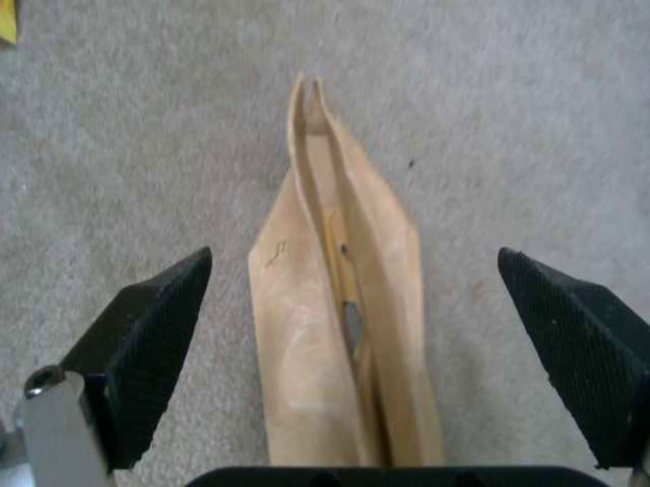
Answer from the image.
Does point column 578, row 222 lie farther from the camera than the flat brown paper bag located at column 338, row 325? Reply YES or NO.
YES.
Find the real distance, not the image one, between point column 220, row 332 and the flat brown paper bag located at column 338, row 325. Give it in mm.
roughly 68 mm
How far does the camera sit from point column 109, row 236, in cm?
Close to 18.7 cm.
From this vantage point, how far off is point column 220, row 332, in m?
I'd estimate 0.188 m.
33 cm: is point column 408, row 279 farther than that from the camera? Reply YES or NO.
NO.
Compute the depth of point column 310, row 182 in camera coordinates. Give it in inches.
About 8.6 in from the camera.
